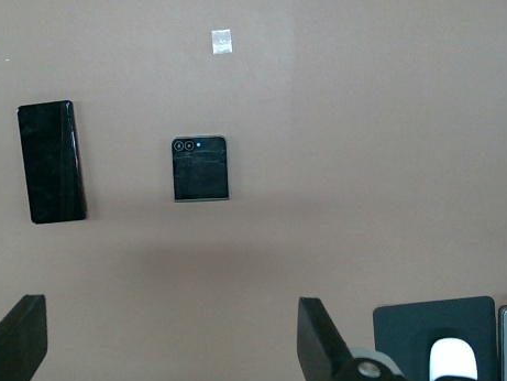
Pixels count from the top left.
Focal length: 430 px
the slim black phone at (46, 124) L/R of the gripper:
left
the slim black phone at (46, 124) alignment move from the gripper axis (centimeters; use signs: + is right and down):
[-19.0, -5.5]
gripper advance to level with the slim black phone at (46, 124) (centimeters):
39.4
